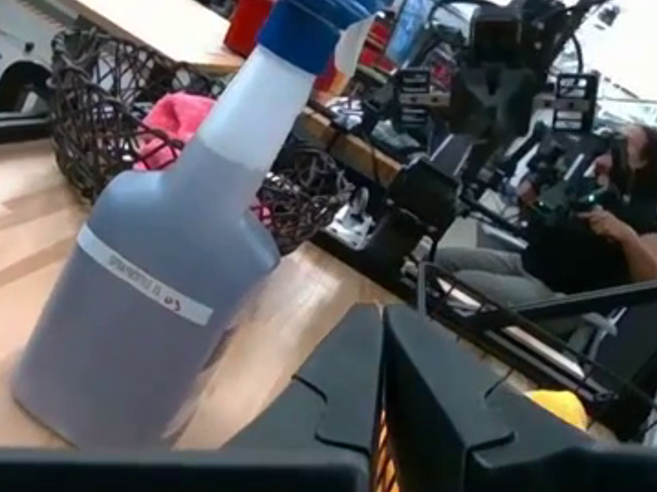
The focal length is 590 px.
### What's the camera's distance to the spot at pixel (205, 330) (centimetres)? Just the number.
27.6

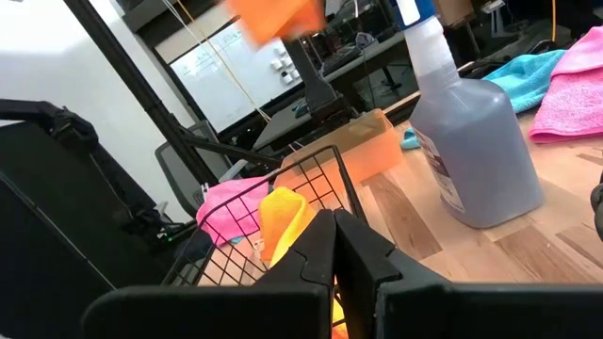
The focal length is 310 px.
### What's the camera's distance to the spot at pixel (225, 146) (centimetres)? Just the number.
77.9

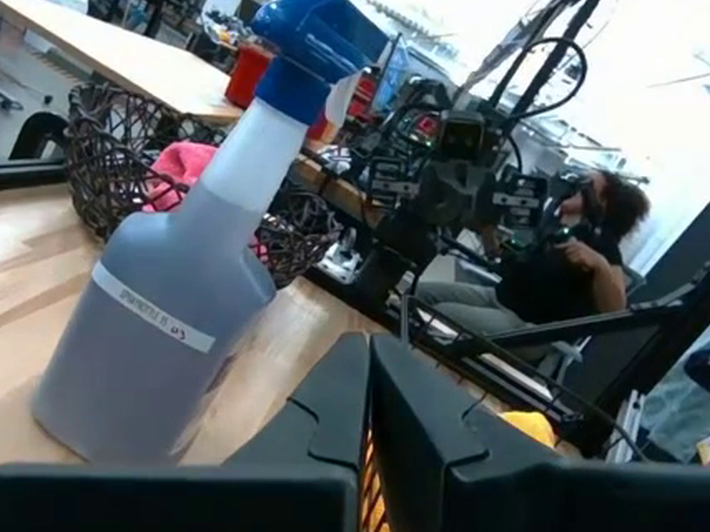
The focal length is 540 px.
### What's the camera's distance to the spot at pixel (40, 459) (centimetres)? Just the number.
28.5

